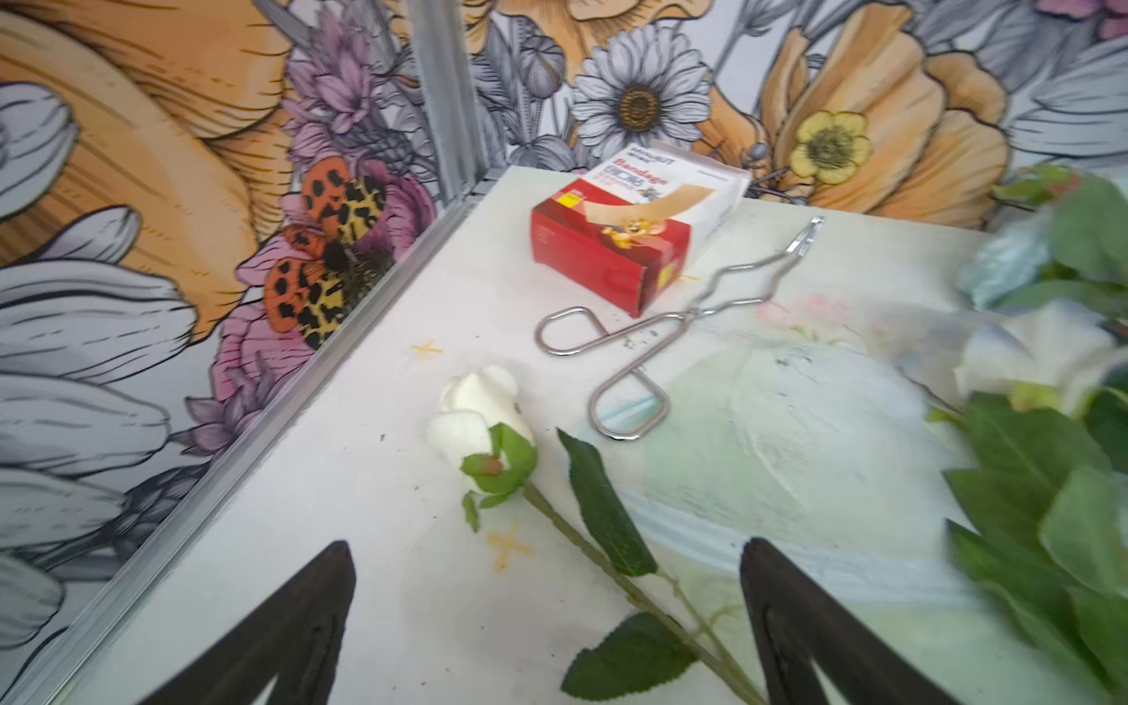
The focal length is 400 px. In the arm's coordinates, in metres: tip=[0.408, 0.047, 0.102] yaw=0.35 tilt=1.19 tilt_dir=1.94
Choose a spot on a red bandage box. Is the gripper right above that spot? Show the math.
Red bandage box: pixel (617, 245)
Spot straight below the gripper: (566, 630)
Offset right in the picture ≈ 0.040 m
Offset up in the picture ≈ 0.192 m
Picture right, in the arm's axes = (cos(yaw), sin(yaw)) = (cos(0.35), sin(0.35)) = (0.939, 0.343)
Picture up, in the arm's axes = (-sin(yaw), cos(yaw)) = (-0.343, 0.939)
Move = offset right × picture right + offset up × picture up = 0.040 × (0.939, 0.343) + 0.192 × (-0.343, 0.939) = (-0.028, 0.194) m
Goal = tip + move = (0.408, 0.047) + (-0.028, 0.194) = (0.380, 0.241) m
Distance to move = √((-0.028)² + 0.194²) = 0.196 m
Lined up (within 0.02 m)? 0.196 ≥ 0.02, so no
